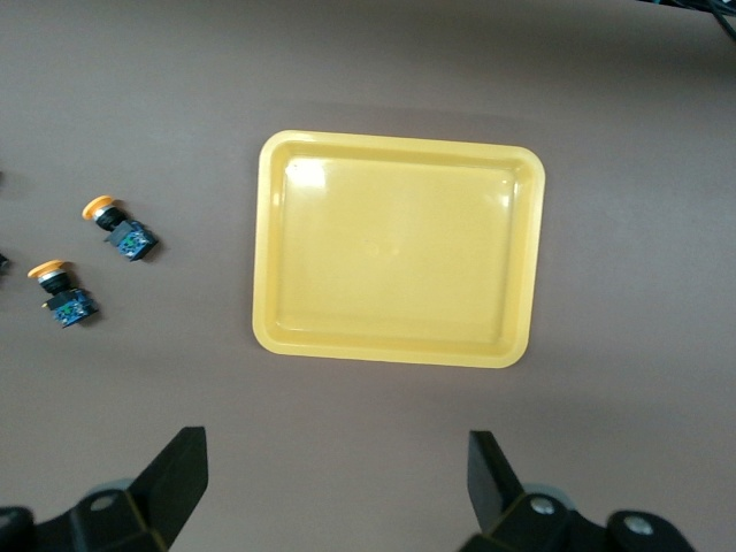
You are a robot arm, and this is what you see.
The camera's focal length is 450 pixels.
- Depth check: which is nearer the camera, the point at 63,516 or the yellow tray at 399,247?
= point at 63,516
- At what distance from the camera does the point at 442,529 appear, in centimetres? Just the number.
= 59.1
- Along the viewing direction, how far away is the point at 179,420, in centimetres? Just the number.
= 57.8
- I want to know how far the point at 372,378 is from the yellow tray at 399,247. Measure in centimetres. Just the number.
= 17.1
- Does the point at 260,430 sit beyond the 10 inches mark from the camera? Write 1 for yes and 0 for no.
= 1
